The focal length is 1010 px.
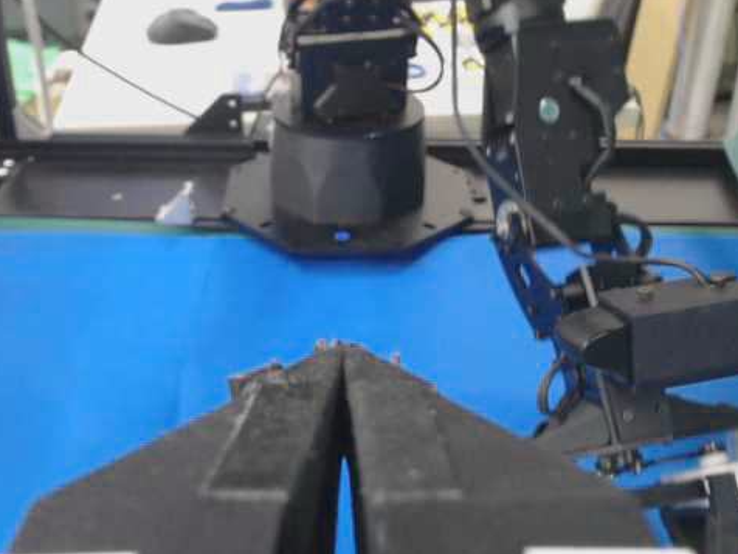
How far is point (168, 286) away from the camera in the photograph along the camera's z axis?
701 mm

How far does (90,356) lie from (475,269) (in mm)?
284

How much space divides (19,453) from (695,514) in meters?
0.35

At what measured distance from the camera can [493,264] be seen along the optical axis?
75.3 cm

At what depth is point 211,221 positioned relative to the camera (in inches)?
30.98

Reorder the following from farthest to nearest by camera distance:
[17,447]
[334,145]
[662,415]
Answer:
[334,145] → [17,447] → [662,415]

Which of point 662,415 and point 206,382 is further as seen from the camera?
point 206,382

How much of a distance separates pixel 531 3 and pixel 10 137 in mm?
570

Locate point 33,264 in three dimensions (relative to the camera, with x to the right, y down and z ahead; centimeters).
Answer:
(-23.9, -0.9, 71.6)

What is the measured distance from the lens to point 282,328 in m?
0.66

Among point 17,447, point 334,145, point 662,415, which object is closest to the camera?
point 662,415

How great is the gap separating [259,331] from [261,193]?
181 millimetres

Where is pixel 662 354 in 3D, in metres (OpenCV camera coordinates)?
(0.115, 0.031, 0.397)

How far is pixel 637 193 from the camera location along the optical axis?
2.898 feet

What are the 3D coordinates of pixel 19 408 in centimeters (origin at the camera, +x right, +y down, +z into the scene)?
(-20.1, 7.6, 57.5)

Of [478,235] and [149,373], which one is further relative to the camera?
[478,235]

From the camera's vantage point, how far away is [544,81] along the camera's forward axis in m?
0.48

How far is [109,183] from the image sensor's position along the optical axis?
0.84m

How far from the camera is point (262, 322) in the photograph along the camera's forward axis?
0.67 meters

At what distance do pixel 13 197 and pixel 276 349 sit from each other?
30.5 cm

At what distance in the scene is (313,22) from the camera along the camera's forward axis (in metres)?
0.69

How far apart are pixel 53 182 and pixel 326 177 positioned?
25.2cm

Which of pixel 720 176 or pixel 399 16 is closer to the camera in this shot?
pixel 399 16
